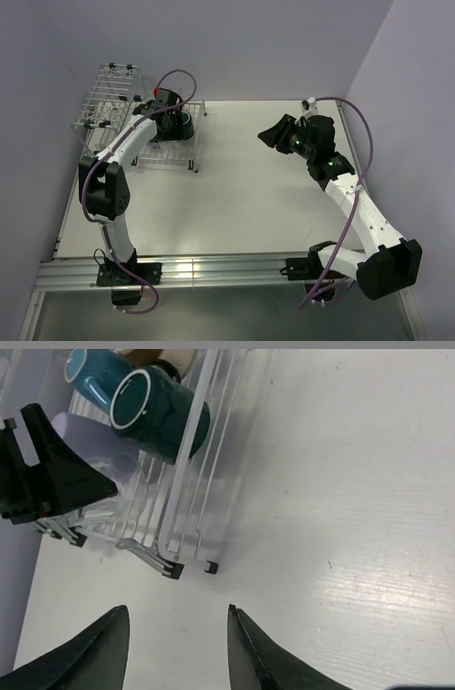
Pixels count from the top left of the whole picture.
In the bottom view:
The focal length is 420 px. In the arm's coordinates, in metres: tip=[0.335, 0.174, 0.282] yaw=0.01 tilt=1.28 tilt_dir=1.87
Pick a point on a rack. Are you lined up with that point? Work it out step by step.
Rack: pixel (193, 494)
Going straight down, the gripper lands at: (414, 657)
Gap right in the picture ≈ -0.231 m
Gap up in the picture ≈ 0.215 m
Picture right, in the arm's axes = (cos(yaw), sin(yaw)) = (cos(0.01), sin(0.01)) = (1.000, 0.010)
Picture up, in the arm's axes = (-sin(yaw), cos(yaw)) = (-0.010, 1.000)
Move = gap right × picture right + gap up × picture up = -0.231 × (1.000, 0.010) + 0.215 × (-0.010, 1.000) = (-0.233, 0.213) m
Goal = tip + move = (0.335, 0.174) + (-0.233, 0.213) = (0.102, 0.387) m
Length of the move = √((-0.233)² + 0.213²) = 0.316 m
Lined up (within 0.02 m)? 0.316 ≥ 0.02, so no
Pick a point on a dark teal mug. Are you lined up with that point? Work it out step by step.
Dark teal mug: pixel (162, 409)
Going straight down, the gripper lands at: (414, 657)
Gap right in the picture ≈ -0.177 m
Gap up in the picture ≈ 0.259 m
Picture right, in the arm's axes = (cos(yaw), sin(yaw)) = (cos(0.01), sin(0.01)) = (1.000, 0.010)
Picture up, in the arm's axes = (-sin(yaw), cos(yaw)) = (-0.010, 1.000)
Move = gap right × picture right + gap up × picture up = -0.177 × (1.000, 0.010) + 0.259 × (-0.010, 1.000) = (-0.180, 0.257) m
Goal = tip + move = (0.335, 0.174) + (-0.180, 0.257) = (0.155, 0.431) m
Length of the move = √((-0.180)² + 0.257²) = 0.314 m
Lined up (within 0.02 m)? 0.314 ≥ 0.02, so no
